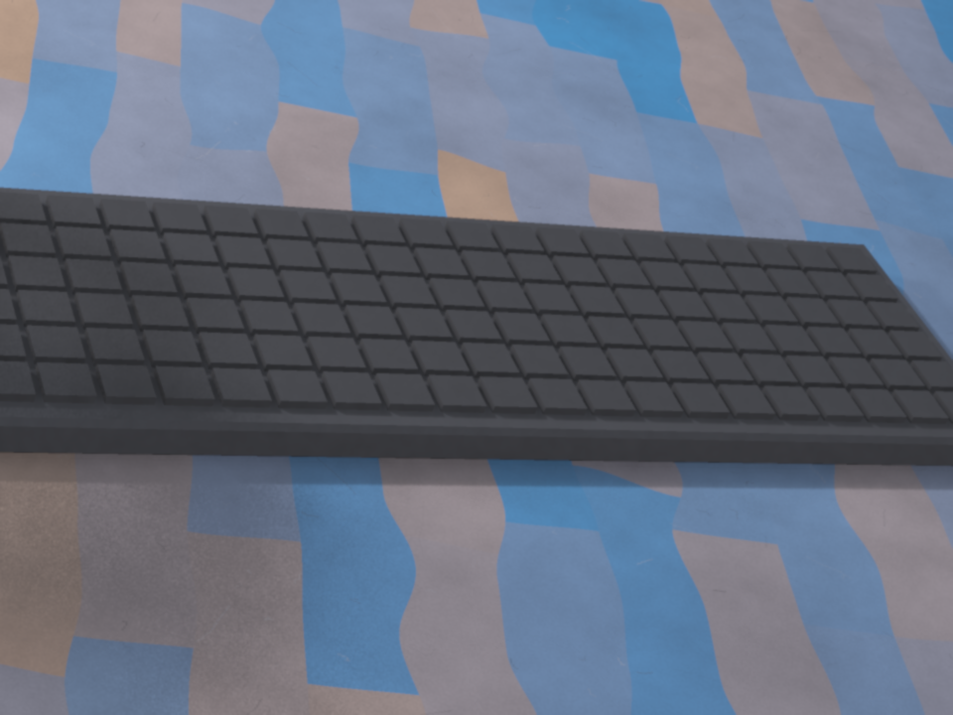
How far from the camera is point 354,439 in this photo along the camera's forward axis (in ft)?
2.263

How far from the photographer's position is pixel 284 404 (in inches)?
26.91

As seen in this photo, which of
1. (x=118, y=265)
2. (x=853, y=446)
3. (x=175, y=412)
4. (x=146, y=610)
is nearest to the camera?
(x=146, y=610)

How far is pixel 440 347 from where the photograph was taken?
28.85 inches

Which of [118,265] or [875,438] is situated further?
[875,438]

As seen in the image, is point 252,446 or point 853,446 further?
point 853,446

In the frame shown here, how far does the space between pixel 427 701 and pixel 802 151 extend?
1.452ft

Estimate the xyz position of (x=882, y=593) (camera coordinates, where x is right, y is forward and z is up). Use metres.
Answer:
(0.137, 0.721, -0.080)

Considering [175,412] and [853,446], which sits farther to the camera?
[853,446]

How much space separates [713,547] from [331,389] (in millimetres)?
139

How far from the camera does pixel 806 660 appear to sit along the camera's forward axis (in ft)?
2.232

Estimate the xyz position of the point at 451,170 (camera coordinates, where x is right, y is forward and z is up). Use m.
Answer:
(-0.010, 0.869, 0.076)

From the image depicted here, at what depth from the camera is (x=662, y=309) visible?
796 mm

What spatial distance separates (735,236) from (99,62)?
266 millimetres

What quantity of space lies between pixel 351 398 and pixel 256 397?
1.30 inches

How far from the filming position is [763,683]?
0.665m

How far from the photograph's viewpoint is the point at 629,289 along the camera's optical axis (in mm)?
800

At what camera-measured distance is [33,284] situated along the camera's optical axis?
27.32 inches

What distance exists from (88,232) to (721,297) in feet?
0.799

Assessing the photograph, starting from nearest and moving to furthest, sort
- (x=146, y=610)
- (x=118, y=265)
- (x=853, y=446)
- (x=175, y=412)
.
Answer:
(x=146, y=610), (x=175, y=412), (x=118, y=265), (x=853, y=446)

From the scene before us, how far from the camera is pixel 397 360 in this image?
719mm

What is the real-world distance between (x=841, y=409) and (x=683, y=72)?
11.10 inches

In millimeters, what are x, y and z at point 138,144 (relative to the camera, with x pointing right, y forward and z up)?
(-130, 815, 82)
